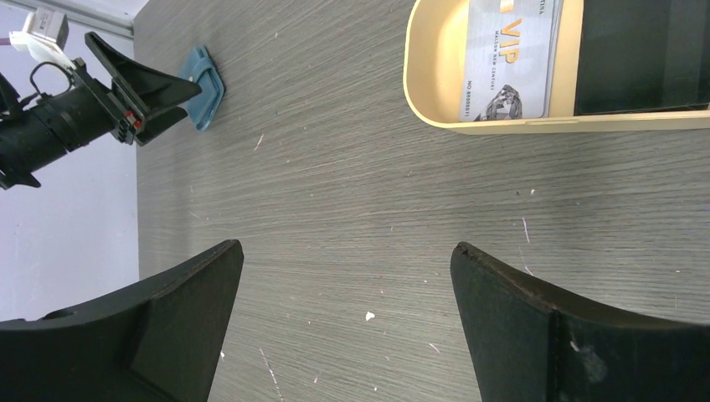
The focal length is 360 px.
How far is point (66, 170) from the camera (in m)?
0.690
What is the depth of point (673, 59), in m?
0.177
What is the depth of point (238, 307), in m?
0.465
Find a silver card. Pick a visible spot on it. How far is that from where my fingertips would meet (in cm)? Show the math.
Where the fingertips would meet: pixel (343, 249), depth ≈ 14.9 cm
Silver card: pixel (509, 43), depth ≈ 23.1 cm
Forward = object depth - fingertip depth = 23.1 - 14.9 = 8.2 cm
Right of the fingertips ≈ 10.5 cm
Down from the fingertips ≈ -12.2 cm
Distance = √(forward² + right² + down²) = √(8.2² + 10.5² + (-12.2)²) = 18.1 cm
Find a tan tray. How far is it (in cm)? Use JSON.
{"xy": [434, 46], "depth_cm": 26.1}
